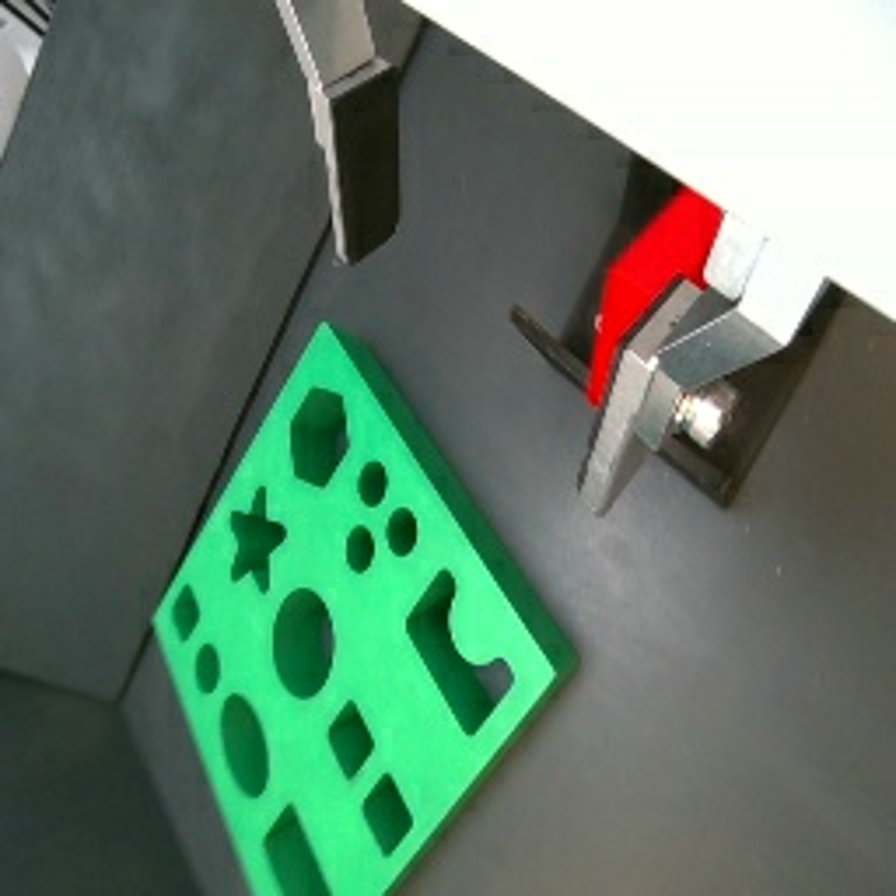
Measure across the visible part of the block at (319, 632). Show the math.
Real span ≈ 24.4 cm
Endpoints: (189, 721), (482, 522)
Span in the image = √((482 − 189)² + (721 − 522)²) = 354 px
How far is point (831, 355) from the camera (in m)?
0.277
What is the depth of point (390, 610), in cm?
32.6
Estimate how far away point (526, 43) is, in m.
0.082
